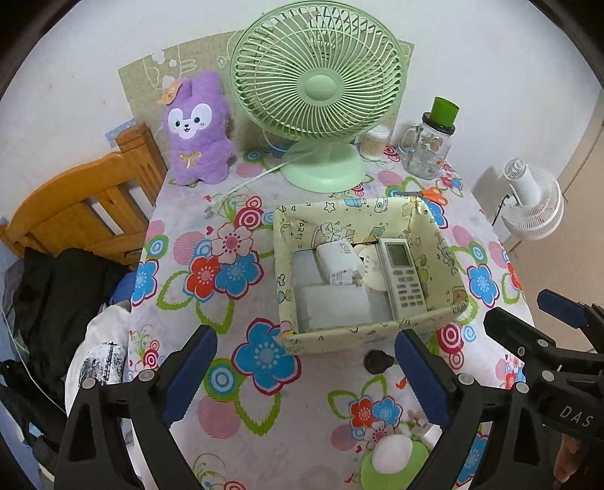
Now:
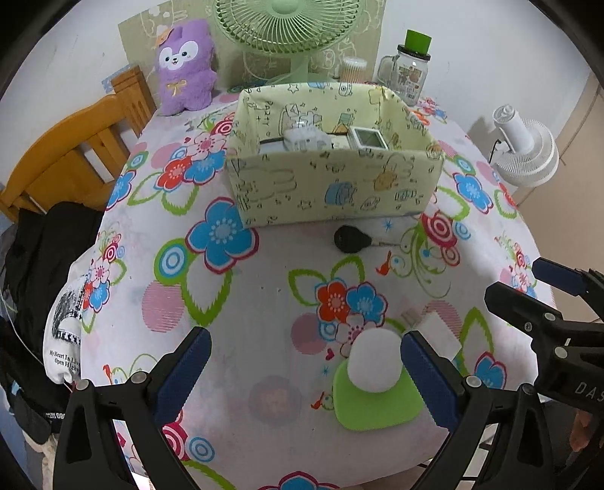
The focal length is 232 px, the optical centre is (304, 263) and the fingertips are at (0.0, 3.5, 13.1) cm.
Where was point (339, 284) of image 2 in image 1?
[367, 400]
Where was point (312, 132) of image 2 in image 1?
[346, 255]
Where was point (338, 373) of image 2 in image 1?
[364, 462]
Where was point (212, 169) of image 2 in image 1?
[244, 279]
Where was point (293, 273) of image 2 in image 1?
[331, 394]
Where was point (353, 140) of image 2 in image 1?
[383, 257]
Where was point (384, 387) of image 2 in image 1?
[396, 470]
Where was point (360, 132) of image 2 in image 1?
[390, 247]
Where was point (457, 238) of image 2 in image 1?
[464, 342]
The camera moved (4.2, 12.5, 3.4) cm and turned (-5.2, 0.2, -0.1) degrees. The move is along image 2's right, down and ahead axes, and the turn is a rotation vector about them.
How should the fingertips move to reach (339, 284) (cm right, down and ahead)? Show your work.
In image 1: (367, 400)
Lens distortion: too large to triangulate
Depth by eye ≈ 22.0 cm
Right of the camera = (x - centre x) × depth / focal length = (339 - 304) × 22.0 / 232 = 3.3 cm
Down from the camera = (y - centre y) × depth / focal length = (284 - 263) × 22.0 / 232 = 2.0 cm
From the fingertips = (right, down, depth) - fingertips = (3.3, 2.0, 22.0) - (0.0, 3.5, 13.1) = (3.3, -1.5, 8.9) cm
Between the fingers? no
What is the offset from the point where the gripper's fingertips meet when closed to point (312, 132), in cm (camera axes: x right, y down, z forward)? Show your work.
In image 1: (346, 255)
Lens distortion: too large to triangulate
Depth by eye ≈ 24.9 cm
Right of the camera ≈ 1.0 cm
Down from the camera ≈ -15.9 cm
From the fingertips = (right, down, depth) - fingertips = (1.0, -15.9, 24.9) - (0.0, 3.5, 13.1) = (1.0, -19.4, 11.8) cm
Between the fingers? no
